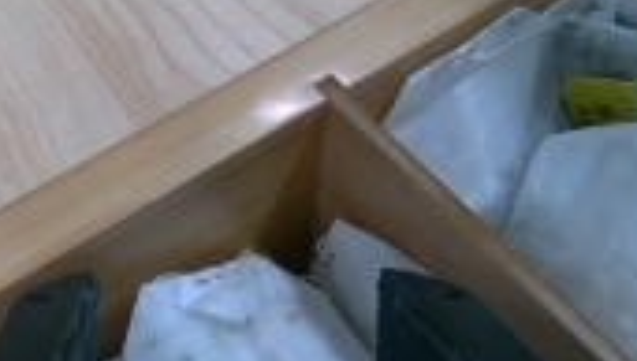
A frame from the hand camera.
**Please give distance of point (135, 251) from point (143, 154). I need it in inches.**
0.5 in

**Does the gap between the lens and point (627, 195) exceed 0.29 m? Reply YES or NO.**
NO

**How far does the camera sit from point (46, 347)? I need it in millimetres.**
74 mm

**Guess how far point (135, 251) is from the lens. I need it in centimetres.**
11.3 cm

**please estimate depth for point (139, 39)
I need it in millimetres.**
229 mm

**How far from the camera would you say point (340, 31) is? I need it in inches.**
5.1 in

